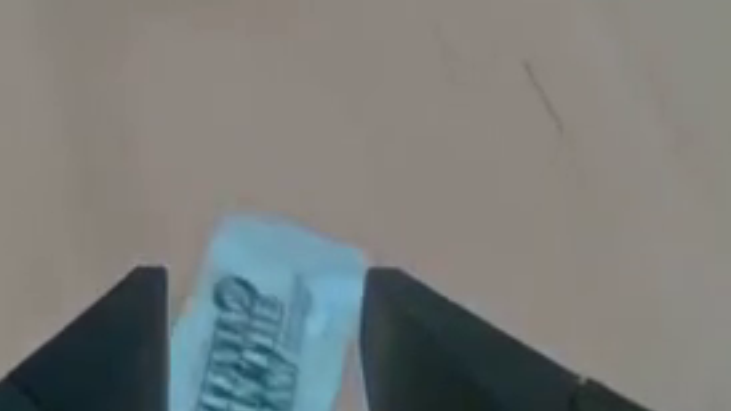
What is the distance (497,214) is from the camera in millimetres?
207

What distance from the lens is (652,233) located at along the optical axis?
8.42 inches

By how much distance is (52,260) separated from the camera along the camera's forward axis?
175 millimetres

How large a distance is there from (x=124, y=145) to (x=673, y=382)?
0.127m

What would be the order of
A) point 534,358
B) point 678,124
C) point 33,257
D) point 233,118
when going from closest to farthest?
point 534,358, point 33,257, point 233,118, point 678,124

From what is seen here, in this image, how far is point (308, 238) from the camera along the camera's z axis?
192 millimetres

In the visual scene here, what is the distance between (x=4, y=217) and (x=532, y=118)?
129 millimetres

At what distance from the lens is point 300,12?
22.6cm

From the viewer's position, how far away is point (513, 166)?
0.705 feet

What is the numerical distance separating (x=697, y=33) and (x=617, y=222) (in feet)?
0.231

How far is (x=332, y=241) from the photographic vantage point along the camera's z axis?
0.193 meters

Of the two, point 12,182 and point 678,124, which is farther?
point 678,124

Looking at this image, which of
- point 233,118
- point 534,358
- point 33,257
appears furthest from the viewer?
point 233,118

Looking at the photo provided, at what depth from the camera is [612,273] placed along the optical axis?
0.675 ft

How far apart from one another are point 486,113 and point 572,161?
0.023m

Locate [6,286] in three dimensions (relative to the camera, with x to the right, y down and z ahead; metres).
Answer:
(-0.074, 0.017, 0.169)

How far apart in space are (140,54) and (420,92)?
70mm

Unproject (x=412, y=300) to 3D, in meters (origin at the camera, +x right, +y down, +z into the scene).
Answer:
(0.005, 0.010, 0.099)

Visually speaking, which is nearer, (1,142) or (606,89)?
(1,142)

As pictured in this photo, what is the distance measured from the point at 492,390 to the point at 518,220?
5.22 inches

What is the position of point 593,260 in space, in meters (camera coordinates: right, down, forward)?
(0.049, 0.012, 0.206)

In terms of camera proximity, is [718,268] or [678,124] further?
[678,124]

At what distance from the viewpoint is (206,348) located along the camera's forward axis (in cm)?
17.3
